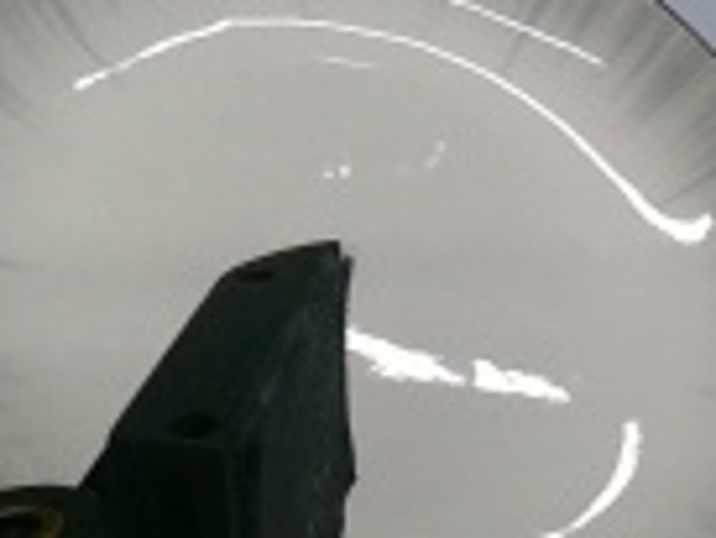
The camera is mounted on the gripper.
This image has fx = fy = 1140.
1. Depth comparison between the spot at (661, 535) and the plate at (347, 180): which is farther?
the plate at (347, 180)
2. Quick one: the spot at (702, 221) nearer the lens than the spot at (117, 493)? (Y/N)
N
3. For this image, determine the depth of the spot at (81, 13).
0.221 metres
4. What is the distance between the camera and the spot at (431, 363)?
0.218 metres
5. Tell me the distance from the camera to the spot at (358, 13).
0.251 metres
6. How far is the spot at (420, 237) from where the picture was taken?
0.234 metres
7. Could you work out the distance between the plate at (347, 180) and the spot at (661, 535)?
0.093 metres
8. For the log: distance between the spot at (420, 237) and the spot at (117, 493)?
0.160 metres
